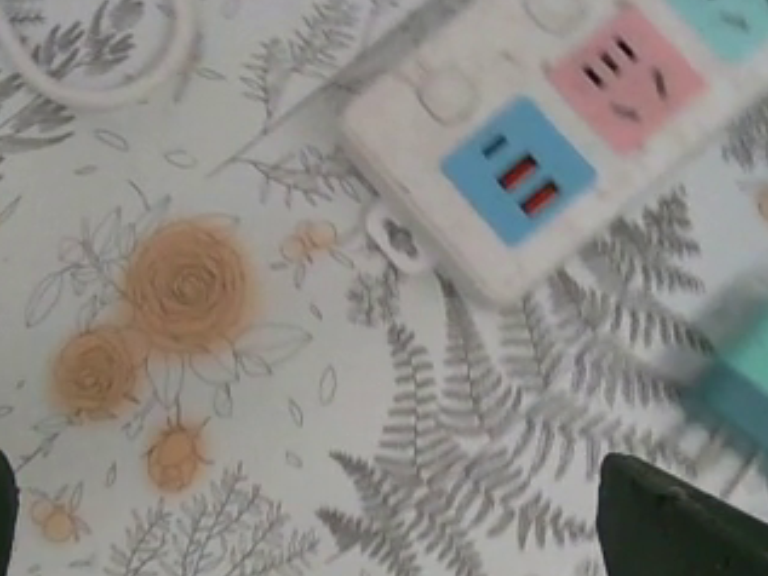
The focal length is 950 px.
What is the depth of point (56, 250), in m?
0.32
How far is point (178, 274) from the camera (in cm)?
31.8
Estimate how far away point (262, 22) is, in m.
0.32
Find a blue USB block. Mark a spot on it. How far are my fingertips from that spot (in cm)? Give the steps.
Where the fingertips would meet: pixel (301, 470), depth ≈ 14.9 cm
Blue USB block: pixel (514, 168), depth ≈ 28.1 cm
Forward = object depth - fingertip depth = 28.1 - 14.9 = 13.2 cm
Right of the fingertips ≈ 6.4 cm
Down from the fingertips ≈ -7.3 cm
Distance = √(forward² + right² + down²) = √(13.2² + 6.4² + (-7.3)²) = 16.4 cm
